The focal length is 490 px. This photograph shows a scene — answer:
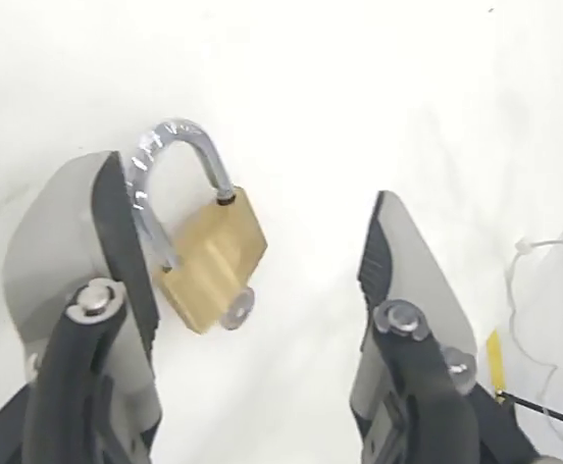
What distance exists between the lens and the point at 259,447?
0.801ft

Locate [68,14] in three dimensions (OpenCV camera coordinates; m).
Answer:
(-0.064, -0.065, 0.140)

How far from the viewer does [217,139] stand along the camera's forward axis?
187 mm

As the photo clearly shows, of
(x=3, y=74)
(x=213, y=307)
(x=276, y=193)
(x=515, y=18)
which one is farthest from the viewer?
(x=515, y=18)

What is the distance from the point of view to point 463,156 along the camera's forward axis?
32.9 cm

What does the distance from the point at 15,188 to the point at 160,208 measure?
1.99 inches

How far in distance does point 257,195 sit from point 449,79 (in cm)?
16.3

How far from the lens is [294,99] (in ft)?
0.691

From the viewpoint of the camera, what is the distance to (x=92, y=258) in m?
0.089

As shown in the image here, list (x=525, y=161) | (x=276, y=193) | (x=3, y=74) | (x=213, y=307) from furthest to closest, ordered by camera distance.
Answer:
(x=525, y=161)
(x=276, y=193)
(x=213, y=307)
(x=3, y=74)

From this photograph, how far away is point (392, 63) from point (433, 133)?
0.061 m

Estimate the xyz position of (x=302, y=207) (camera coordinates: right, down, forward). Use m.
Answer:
(0.010, -0.012, 0.229)

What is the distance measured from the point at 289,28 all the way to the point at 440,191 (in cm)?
16.3

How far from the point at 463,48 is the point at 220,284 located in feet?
0.736

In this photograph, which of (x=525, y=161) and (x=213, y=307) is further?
(x=525, y=161)

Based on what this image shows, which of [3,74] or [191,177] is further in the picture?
[191,177]

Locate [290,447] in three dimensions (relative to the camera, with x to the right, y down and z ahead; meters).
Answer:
(0.005, 0.114, 0.262)

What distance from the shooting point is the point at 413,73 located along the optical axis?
0.884 feet

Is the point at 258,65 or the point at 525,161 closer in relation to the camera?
the point at 258,65

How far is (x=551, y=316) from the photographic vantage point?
2489mm

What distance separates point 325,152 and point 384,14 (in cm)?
7.9

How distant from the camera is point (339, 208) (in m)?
0.247

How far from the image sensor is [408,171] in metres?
0.285
